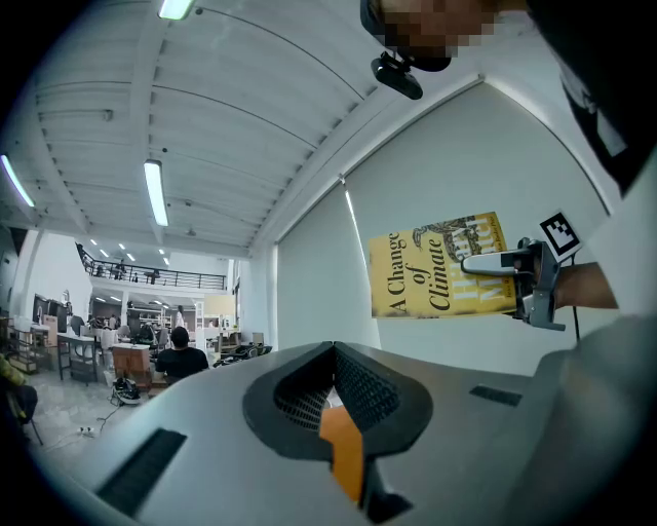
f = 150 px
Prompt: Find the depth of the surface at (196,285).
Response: approximately 365.5 centimeters

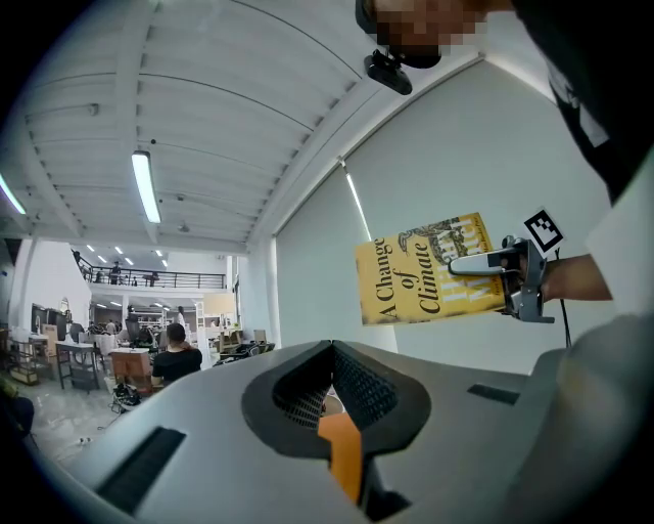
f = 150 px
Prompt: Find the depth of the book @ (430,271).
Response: approximately 23.8 centimeters

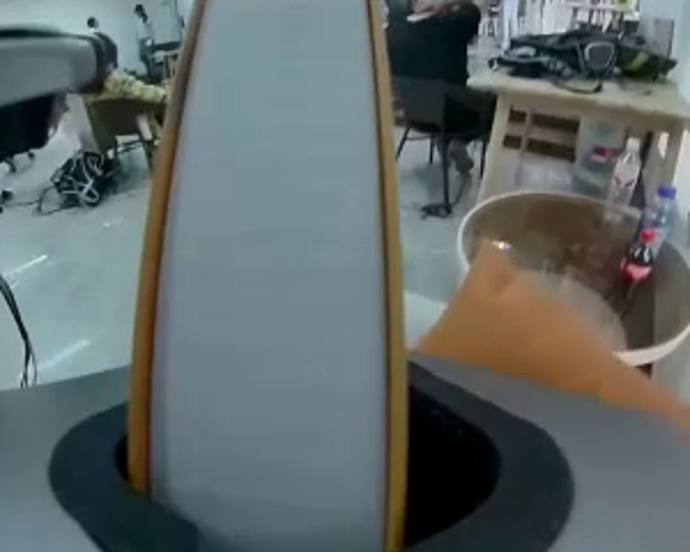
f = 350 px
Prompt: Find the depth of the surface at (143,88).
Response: approximately 159.4 centimeters

